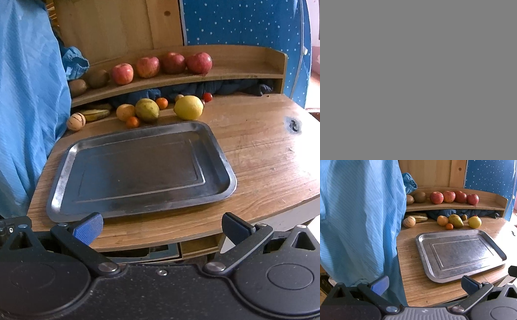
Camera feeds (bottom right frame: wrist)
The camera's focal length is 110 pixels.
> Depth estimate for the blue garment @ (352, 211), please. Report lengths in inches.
About 8.4 in.
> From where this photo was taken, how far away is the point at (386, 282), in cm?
12.1 cm or so.
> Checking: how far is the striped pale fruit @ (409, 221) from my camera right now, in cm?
47.0 cm or so.
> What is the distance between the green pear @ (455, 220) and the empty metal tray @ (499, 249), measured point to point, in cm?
approx 23.7 cm
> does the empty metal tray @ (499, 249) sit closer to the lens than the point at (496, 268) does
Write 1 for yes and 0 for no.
0
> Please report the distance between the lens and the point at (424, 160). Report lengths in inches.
Around 17.5 in.
